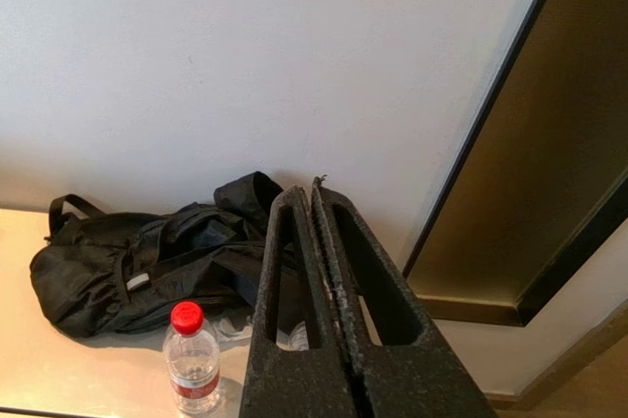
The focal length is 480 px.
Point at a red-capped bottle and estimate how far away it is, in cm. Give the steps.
Pixel: (191, 346)
Edges: (167, 363), (219, 350)
Size in pixels = sqrt((219 - 167)**2 + (363 - 350)**2) = 54 px
Actual size ~ 5.6 cm
Depth = focal length * actual size / size in pixels = 480 * 5.6 / 54 = 49.8 cm
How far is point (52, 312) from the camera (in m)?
0.653
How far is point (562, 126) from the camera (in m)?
0.634
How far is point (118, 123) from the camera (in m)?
0.677
